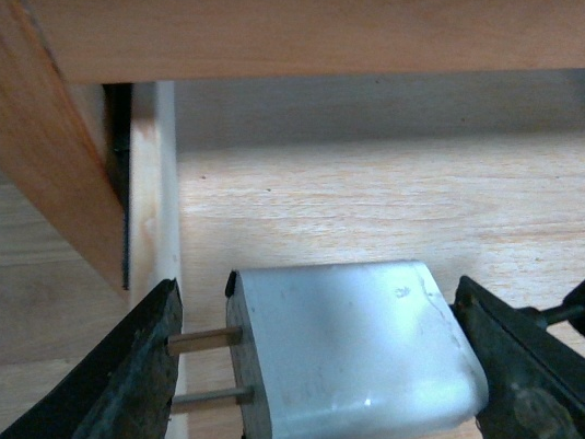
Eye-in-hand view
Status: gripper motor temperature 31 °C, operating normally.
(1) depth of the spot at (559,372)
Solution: Depth: 7 centimeters.
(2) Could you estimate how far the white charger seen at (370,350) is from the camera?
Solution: Depth: 9 centimeters.
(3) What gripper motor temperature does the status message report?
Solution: The status message reports a gripper motor temperature of 31 °C.
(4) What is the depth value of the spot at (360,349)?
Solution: It's about 9 centimeters away.
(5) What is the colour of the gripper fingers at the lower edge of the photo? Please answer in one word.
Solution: Black
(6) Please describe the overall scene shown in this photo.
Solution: The photo looks down into an open wooden drawer that is otherwise largely empty in view. In the foreground, a gripper holds a pale, block-shaped object with two metal prongs projecting from one side.
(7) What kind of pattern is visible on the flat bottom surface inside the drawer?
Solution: The surface shows a pale wood grain with fine streaks and a few small dark specks.
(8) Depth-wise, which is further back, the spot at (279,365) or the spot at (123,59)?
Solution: That's the spot at (123,59).
